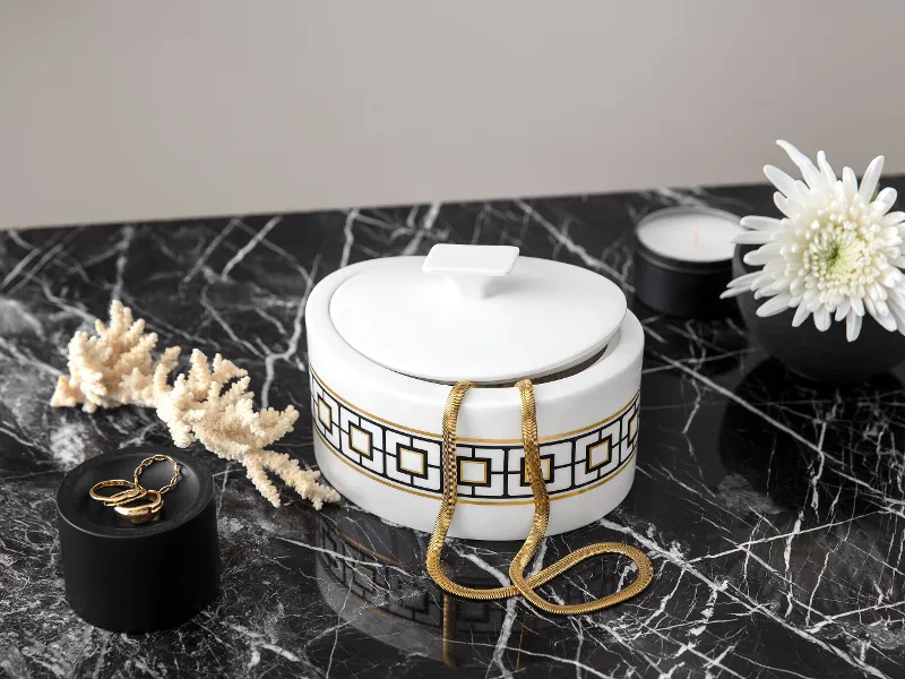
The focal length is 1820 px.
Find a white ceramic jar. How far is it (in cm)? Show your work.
Position in the image: (491, 349)
Opposite edges: (310, 360), (636, 412)
Size in pixels = sqrt((636 - 310)^2 + (412 - 360)^2) = 330 px
Physical size: about 12.7 cm
Distance from the camera = focal length * physical size / size in pixels = 1820 * 12.7 / 330 = 70.0 cm
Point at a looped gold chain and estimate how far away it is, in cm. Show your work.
Position in the image: (536, 524)
Opposite edges: (444, 409), (591, 610)
Size in pixels = sqrt((591 - 444)^2 + (610 - 409)^2) = 249 px
Physical size: about 9.4 cm
Distance from the camera = focal length * physical size / size in pixels = 1820 * 9.4 / 249 = 68.7 cm
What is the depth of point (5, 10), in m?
1.136
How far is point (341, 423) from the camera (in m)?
0.710
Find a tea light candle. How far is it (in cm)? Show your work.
Position in the image: (684, 260)
Opposite edges: (673, 315), (697, 207)
Size in pixels = sqrt((697 - 673)^2 + (315 - 207)^2) = 111 px
Physical size: about 5.2 cm
Distance from the camera = focal length * physical size / size in pixels = 1820 * 5.2 / 111 = 85.3 cm
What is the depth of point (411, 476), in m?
0.700
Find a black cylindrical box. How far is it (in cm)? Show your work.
Position in the image: (138, 551)
Opposite edges: (136, 630), (143, 447)
Size in pixels = sqrt((143 - 136)^2 + (630 - 447)^2) = 183 px
Physical size: about 6.6 cm
Distance from the camera = focal length * physical size / size in pixels = 1820 * 6.6 / 183 = 65.6 cm
